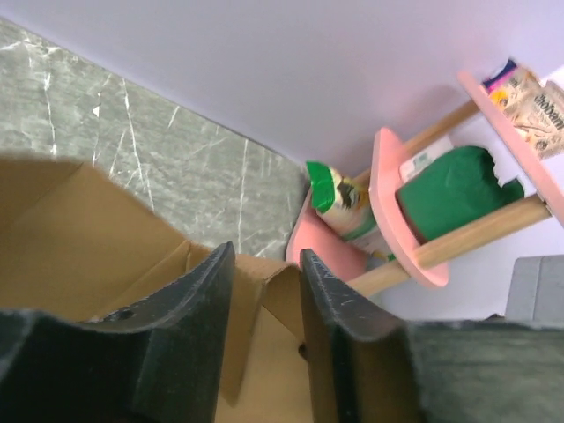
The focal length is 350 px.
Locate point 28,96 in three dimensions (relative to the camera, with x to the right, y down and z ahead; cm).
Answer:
(-28.5, -13.3, 38.6)

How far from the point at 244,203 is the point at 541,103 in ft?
1.363

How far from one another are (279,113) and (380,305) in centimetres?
44.8

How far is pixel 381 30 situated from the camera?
541 mm

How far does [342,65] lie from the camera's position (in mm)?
587

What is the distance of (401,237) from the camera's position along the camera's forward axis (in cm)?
44.4

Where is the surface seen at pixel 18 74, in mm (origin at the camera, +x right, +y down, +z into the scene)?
(-300, -160, 391)

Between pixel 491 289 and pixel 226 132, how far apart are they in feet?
1.867

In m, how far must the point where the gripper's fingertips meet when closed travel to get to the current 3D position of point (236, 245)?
0.363

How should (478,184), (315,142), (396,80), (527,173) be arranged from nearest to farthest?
(527,173) → (478,184) → (396,80) → (315,142)

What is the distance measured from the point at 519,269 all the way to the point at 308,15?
484mm

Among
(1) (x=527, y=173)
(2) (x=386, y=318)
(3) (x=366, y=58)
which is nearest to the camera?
(2) (x=386, y=318)

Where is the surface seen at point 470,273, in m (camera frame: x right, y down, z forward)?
(0.367, 0.116, 0.664)

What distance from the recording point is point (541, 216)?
1.168 feet

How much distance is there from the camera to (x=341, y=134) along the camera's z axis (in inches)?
28.99

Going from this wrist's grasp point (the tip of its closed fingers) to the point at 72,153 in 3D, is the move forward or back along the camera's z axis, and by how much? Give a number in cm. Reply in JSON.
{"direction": "forward", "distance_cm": 24.0}

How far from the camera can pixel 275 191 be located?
65.3 cm

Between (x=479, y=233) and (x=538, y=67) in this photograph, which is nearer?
(x=479, y=233)

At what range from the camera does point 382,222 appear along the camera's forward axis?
0.446 m

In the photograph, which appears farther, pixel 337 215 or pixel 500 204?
pixel 337 215

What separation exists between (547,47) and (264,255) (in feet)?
2.071

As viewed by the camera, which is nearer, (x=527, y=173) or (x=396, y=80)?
(x=527, y=173)

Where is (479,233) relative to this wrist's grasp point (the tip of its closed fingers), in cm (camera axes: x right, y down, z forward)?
(23.3, 0.4, 24.1)

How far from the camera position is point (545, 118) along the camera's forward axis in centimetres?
38.7

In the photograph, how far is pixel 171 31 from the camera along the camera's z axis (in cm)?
48.4

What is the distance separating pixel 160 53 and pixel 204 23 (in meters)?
0.082

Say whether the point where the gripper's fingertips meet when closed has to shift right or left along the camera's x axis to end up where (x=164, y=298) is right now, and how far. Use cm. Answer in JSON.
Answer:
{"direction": "left", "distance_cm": 2.4}
